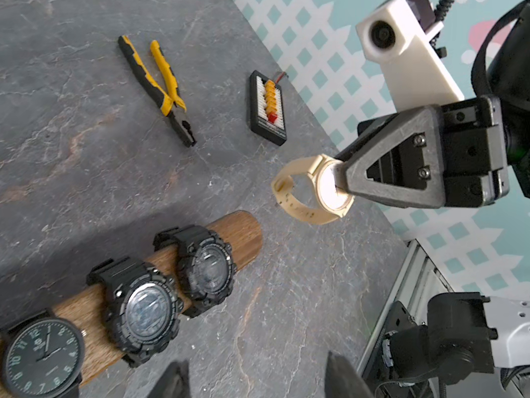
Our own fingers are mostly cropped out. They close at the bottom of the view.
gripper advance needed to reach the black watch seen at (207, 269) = 15.2 cm.
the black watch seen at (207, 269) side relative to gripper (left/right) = Left.
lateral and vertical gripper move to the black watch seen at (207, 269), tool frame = Left 3.9 cm and down 8.9 cm.
